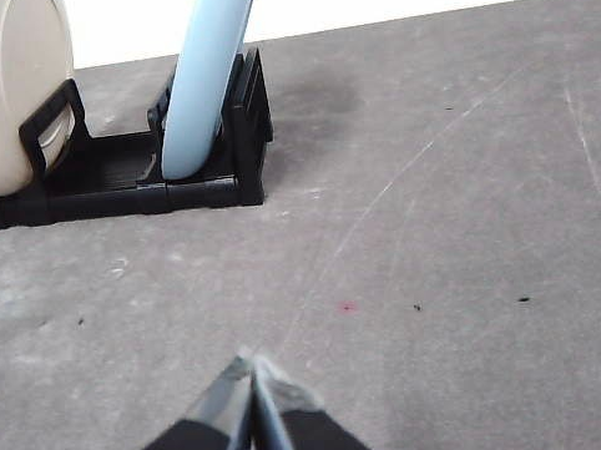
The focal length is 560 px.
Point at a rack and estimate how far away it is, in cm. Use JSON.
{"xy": [107, 176], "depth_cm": 47.0}
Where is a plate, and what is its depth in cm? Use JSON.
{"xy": [1, 55], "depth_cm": 36.7}
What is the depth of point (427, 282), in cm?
31.1
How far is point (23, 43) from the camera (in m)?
0.393
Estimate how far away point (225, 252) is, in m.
0.369
